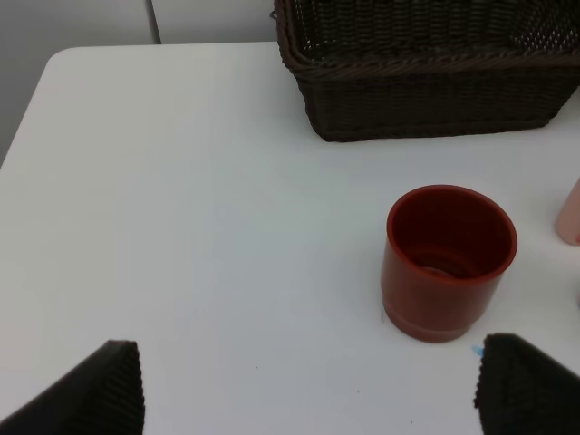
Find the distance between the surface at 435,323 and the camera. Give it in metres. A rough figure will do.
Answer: It's roughly 0.39 metres from the lens.
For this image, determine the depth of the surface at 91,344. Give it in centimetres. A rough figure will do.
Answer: It's roughly 41 centimetres from the lens.
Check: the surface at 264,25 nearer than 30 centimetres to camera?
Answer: no
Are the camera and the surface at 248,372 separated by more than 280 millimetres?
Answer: yes
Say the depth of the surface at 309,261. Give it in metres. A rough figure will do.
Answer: 0.47 metres, roughly.
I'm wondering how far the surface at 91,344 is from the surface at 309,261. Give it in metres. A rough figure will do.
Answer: Roughly 0.18 metres in a straight line.
